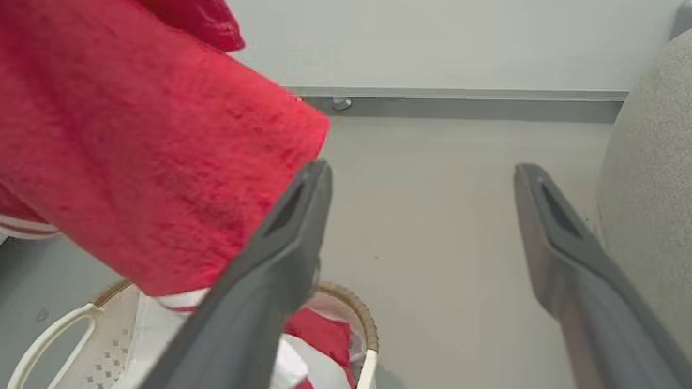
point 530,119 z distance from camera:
30.4 inches.
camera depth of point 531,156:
28.0 inches.
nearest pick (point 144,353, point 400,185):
Point 144,353.
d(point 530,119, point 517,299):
14.0 inches.
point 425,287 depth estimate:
23.6 inches.
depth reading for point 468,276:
23.4 inches.
